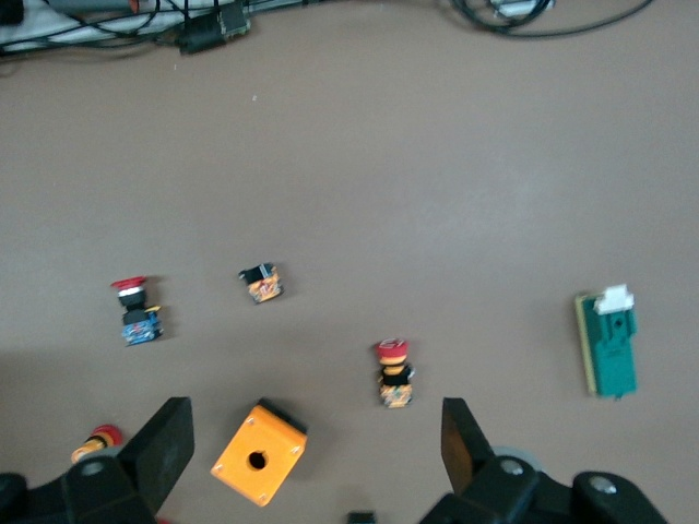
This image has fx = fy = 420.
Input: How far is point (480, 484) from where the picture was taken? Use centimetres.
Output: 9.9cm or so.
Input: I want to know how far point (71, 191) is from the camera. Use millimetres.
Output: Its depth is about 519mm.
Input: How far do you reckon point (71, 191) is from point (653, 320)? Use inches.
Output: Straight line: 29.1in.
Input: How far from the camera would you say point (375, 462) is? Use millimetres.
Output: Close to 523mm.
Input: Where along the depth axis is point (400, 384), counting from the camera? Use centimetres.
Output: Around 49.5cm.
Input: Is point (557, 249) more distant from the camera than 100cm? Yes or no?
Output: no
